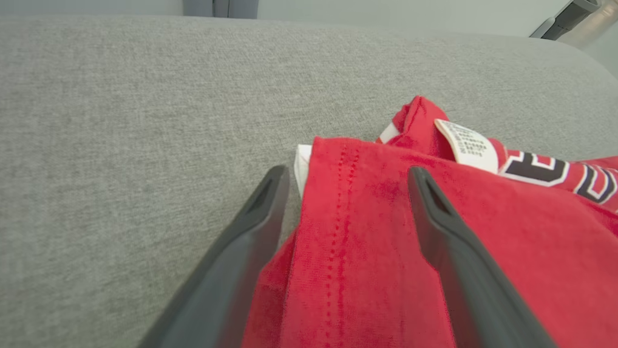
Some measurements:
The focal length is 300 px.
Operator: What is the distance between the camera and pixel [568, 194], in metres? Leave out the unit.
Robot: 0.119
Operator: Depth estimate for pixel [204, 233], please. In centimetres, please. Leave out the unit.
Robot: 11.5
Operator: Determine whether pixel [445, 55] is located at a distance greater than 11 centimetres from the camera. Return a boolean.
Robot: True
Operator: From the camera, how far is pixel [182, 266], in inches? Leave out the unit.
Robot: 4.2
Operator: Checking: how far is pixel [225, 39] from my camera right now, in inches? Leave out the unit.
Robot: 7.2
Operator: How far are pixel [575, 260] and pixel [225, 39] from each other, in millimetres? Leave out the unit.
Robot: 211
